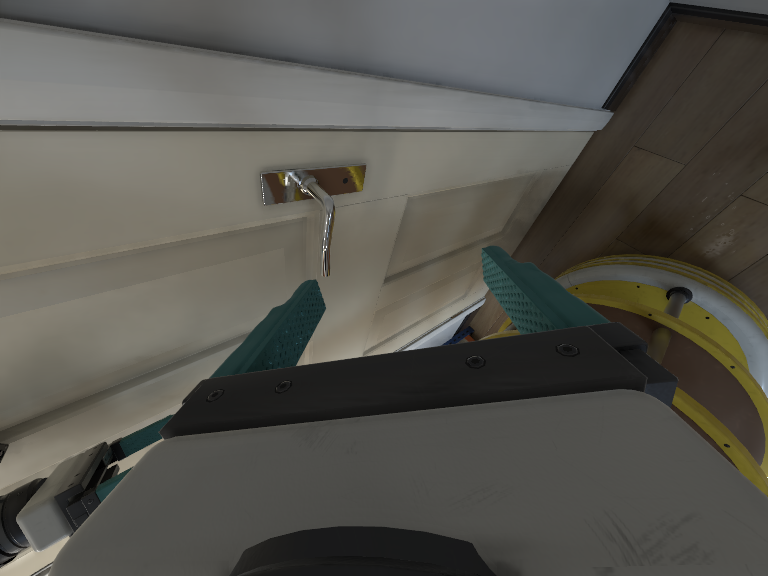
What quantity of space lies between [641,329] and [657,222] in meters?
0.472

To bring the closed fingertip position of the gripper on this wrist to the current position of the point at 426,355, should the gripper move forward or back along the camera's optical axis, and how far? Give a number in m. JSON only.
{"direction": "back", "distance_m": 0.113}

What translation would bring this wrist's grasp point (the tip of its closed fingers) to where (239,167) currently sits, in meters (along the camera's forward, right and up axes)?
(0.105, -0.164, 0.123)

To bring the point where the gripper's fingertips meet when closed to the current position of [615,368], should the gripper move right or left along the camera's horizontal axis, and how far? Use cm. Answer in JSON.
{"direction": "right", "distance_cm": 3.7}

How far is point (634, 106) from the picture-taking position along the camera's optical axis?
80.3 centimetres

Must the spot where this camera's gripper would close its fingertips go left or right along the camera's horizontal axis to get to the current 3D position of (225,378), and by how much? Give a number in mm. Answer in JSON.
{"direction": "left", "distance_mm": 58}

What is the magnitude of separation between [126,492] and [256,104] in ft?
0.972

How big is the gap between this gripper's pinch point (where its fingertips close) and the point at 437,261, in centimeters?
61.0

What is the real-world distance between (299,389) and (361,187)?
382mm

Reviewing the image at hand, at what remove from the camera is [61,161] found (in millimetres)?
210

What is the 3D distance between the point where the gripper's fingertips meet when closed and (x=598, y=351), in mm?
132

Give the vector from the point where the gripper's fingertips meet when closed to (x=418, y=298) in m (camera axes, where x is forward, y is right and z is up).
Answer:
(0.683, 0.100, -0.039)

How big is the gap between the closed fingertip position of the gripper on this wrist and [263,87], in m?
0.221

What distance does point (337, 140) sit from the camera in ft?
1.120

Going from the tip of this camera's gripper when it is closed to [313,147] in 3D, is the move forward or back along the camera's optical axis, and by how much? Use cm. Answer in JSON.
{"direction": "forward", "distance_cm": 14.2}

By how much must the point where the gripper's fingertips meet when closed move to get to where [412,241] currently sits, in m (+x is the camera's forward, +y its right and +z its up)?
(0.434, 0.055, 0.100)

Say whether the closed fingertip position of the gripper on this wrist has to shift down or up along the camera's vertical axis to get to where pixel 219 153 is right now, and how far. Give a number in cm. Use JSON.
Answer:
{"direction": "up", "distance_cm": 12.9}

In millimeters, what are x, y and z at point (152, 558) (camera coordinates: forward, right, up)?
(42, -36, -42)

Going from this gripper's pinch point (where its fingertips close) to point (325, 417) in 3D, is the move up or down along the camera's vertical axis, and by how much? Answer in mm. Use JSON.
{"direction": "down", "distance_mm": 35}

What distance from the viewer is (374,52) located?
299 millimetres
